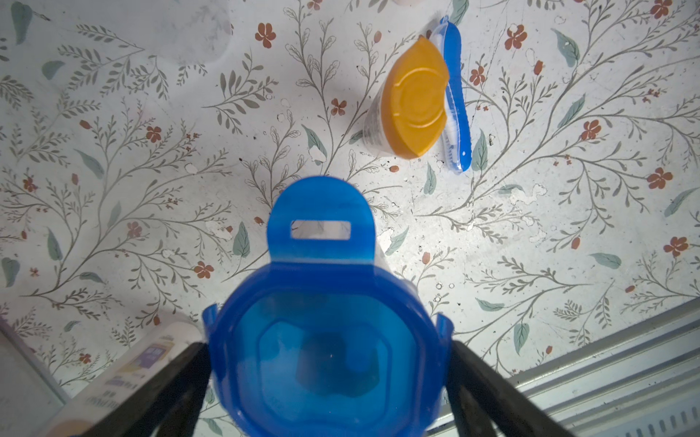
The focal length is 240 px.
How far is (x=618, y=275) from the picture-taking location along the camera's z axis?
8.71 inches

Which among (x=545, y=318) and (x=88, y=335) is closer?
(x=545, y=318)

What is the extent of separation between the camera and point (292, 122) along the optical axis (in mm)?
209

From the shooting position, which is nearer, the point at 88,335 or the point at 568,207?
the point at 568,207

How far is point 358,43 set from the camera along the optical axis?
0.635ft

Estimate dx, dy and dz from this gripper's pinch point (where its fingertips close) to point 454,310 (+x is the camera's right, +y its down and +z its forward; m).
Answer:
(0.117, 0.035, 0.141)

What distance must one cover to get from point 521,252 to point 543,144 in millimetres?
89

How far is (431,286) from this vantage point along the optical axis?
0.23 metres

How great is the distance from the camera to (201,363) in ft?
0.27

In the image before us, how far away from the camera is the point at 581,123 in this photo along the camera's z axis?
0.646 ft

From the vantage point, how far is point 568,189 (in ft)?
0.68

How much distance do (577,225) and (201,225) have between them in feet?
1.12

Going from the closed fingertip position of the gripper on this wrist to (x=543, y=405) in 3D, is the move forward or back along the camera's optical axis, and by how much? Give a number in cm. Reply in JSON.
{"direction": "back", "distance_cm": 3.5}

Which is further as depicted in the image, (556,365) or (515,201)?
(556,365)

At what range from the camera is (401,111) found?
0.10 meters

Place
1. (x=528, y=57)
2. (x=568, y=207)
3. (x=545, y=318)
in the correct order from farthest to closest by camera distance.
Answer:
1. (x=545, y=318)
2. (x=568, y=207)
3. (x=528, y=57)

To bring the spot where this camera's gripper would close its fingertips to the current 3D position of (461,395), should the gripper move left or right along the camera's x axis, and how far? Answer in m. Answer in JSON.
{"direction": "right", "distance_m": 0.042}

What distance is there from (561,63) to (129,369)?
0.41 m

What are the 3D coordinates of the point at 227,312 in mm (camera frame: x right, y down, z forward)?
(-33, 28, 77)

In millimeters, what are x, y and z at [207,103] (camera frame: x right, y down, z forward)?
(-107, -90, 210)

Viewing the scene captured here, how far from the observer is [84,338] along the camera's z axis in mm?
271

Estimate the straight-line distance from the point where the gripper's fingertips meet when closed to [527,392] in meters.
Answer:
0.06

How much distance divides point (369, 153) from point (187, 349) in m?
0.18

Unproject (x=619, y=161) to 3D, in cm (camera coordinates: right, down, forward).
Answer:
(23.5, -4.2, 20.1)

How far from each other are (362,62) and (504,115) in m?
0.12

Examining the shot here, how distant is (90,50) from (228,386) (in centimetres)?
28.1

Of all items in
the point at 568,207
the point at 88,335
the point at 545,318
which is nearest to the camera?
the point at 568,207
